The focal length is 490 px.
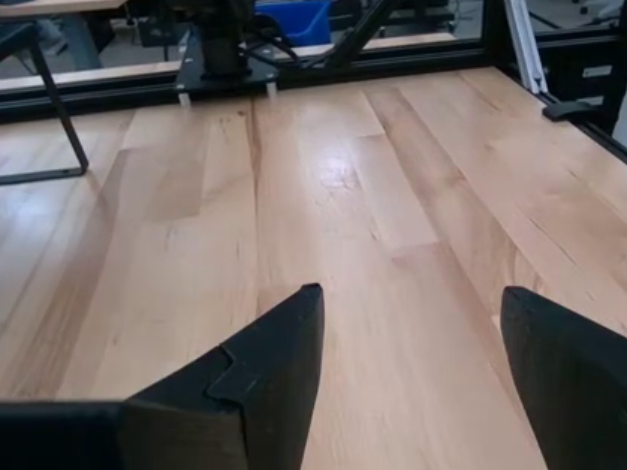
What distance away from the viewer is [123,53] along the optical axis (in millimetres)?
2973

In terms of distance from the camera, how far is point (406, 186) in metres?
0.42

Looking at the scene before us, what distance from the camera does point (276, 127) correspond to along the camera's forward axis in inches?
21.42

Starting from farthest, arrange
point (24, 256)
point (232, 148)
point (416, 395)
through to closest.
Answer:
point (232, 148) → point (24, 256) → point (416, 395)

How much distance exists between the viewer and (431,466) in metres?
0.22

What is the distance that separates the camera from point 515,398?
0.799 feet

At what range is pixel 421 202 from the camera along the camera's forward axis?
0.40 metres

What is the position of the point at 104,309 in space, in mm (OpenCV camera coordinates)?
(-137, 49, 339)

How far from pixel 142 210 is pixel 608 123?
2.243 ft

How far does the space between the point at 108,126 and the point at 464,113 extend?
1.353 feet

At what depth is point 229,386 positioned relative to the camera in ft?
0.21

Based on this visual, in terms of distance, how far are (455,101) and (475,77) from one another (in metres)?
0.09

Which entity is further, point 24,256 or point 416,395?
point 24,256

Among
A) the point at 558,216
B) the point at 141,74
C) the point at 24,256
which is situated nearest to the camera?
the point at 558,216

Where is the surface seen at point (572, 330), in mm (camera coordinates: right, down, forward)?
(43, 16, 76)

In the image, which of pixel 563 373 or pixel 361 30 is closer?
pixel 563 373

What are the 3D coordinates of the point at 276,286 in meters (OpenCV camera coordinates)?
(-0.024, 0.035, 0.336)

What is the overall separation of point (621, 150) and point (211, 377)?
48.8 centimetres

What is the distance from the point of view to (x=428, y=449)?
22.9 centimetres

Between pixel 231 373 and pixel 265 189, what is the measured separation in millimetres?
376

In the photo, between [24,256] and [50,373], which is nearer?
[50,373]

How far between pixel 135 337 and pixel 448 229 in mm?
228

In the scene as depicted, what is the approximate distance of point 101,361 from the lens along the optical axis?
0.30 meters
